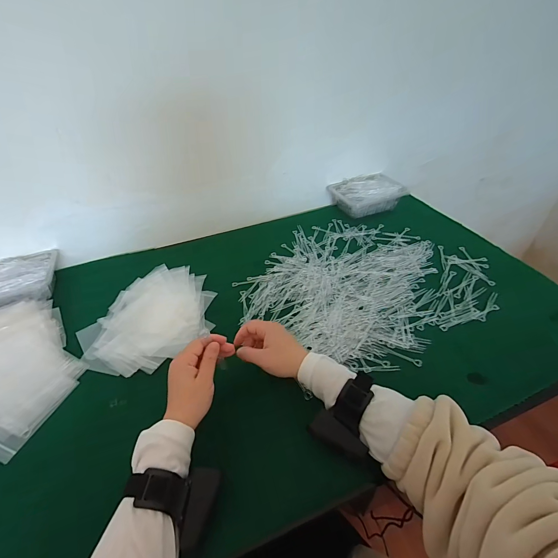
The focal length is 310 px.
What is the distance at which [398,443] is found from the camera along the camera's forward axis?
0.346 m

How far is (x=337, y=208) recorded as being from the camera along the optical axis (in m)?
0.841

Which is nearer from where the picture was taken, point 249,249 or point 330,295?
point 330,295

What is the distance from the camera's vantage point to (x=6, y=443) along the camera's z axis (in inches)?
16.34

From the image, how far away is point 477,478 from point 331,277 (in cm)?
39.6

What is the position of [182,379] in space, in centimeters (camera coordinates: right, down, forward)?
(-12.0, 12.5, 38.9)

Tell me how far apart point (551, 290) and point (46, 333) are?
2.866ft

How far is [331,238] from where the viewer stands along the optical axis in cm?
73.9

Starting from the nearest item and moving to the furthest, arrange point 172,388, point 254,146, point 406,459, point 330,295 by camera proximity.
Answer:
point 406,459
point 172,388
point 330,295
point 254,146

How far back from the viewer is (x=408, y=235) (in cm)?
73.4

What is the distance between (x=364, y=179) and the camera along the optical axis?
0.838 metres

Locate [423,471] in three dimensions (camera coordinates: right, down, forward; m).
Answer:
(0.149, 0.199, 0.325)

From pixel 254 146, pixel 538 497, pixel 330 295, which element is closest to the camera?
pixel 538 497

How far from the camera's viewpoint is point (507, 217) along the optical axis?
3.964 feet

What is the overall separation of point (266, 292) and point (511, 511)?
1.476 feet

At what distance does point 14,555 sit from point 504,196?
1478 millimetres

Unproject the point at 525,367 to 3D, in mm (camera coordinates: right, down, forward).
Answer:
(368, 132, 467)

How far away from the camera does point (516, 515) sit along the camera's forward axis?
0.807 feet

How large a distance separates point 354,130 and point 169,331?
65.5cm

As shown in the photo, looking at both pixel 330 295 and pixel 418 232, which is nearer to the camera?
pixel 330 295

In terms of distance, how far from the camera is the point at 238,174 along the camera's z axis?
31.07 inches

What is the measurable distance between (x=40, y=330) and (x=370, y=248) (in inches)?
25.30

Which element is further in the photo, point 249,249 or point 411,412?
point 249,249
